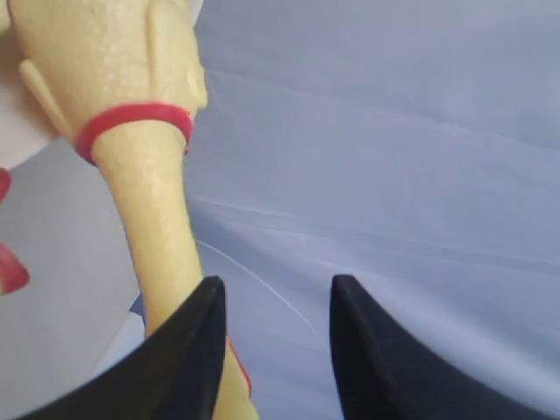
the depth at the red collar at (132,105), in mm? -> about 181 millimeters
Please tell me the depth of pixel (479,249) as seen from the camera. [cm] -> about 54.8 centimeters
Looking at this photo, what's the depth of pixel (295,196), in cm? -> about 60.0 centimeters
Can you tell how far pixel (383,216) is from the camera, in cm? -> about 56.8 centimeters
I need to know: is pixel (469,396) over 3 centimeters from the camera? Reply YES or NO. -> YES
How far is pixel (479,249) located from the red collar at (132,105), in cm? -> about 49.6 centimeters
